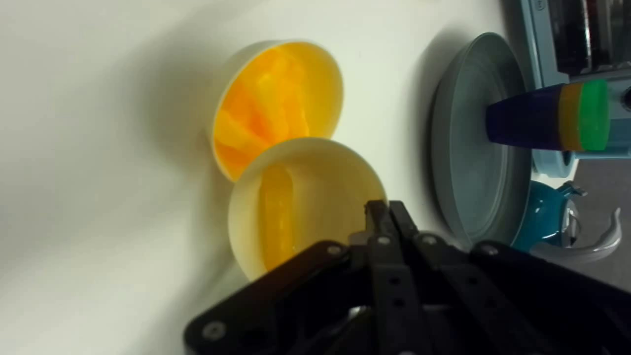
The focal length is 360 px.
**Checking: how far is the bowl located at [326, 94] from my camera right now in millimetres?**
It's roughly 226mm from the lens.

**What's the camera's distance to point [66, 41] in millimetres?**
Point [66, 41] sits about 154mm away.

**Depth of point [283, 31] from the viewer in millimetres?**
It's about 236mm away.

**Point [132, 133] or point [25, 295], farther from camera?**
That's point [132, 133].

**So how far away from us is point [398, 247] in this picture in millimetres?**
The depth is 125mm.

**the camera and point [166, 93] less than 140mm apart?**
nope

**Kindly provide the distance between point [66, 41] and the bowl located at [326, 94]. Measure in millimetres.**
Roughly 134mm in a straight line.

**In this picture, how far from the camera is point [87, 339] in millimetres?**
Roughly 164mm from the viewpoint.

